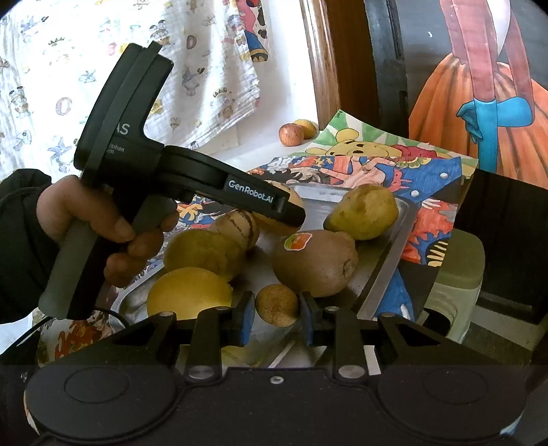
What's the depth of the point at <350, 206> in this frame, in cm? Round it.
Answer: 22 centimetres
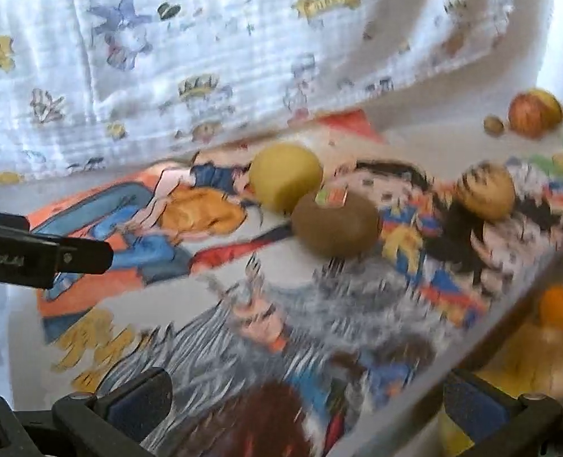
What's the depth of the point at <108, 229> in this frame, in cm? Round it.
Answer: 33 centimetres
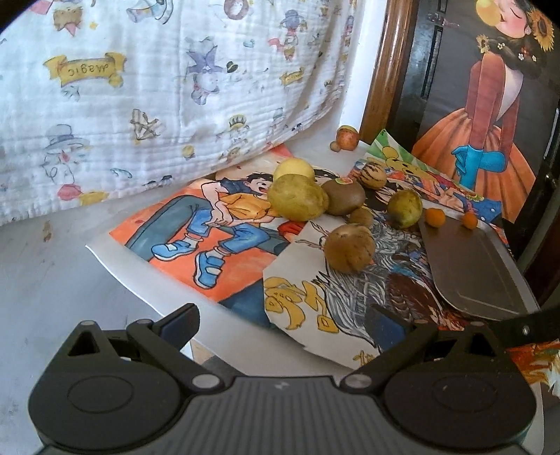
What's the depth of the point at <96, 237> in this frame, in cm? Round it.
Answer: 21 centimetres
